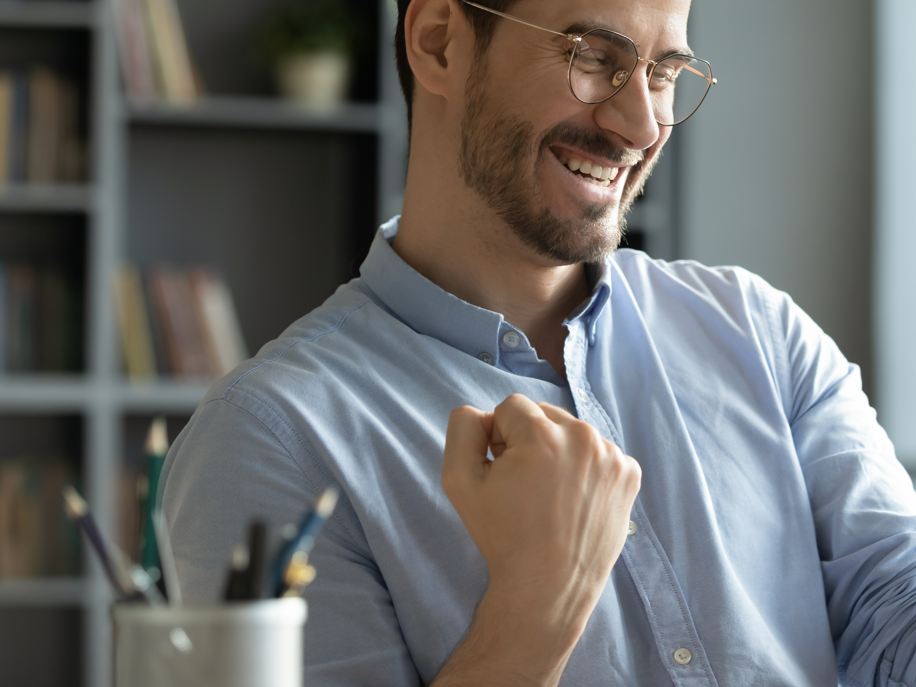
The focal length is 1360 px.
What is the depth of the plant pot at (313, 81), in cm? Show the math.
Opposite edges: (276, 77), (349, 77)
Actual size ≈ 18.3 cm
Apparent size = 349 - 276 = 73 px
Depth = focal length × actual size / apparent size = 1360 × 18.3 / 73 = 340.9 cm
